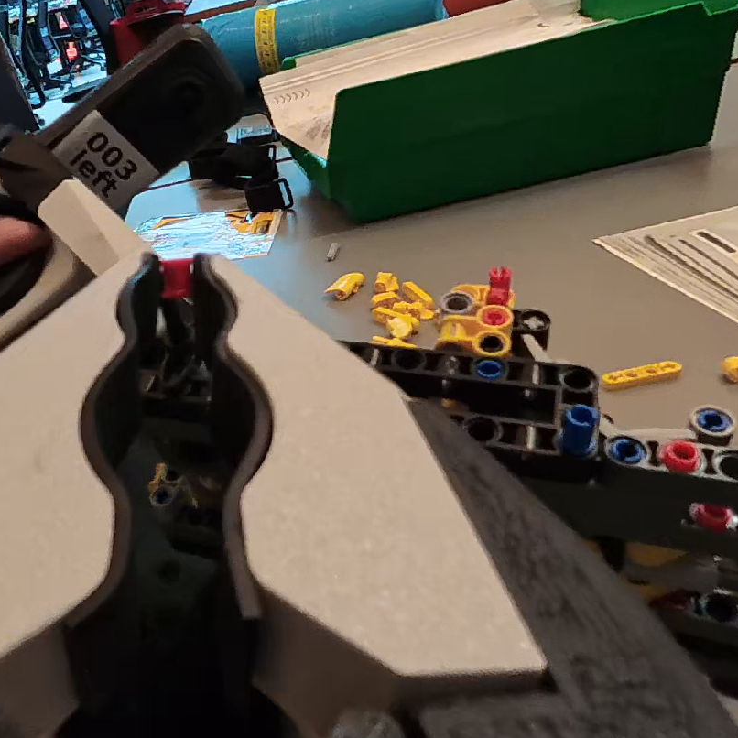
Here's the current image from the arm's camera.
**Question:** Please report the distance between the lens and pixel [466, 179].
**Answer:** 57 centimeters

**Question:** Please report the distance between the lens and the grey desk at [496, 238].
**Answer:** 51 centimeters

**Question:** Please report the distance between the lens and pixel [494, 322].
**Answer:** 17 centimeters

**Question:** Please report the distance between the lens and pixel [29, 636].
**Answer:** 6 centimeters

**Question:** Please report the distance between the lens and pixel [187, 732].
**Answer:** 19 centimeters

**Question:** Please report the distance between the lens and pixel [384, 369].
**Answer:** 16 centimeters

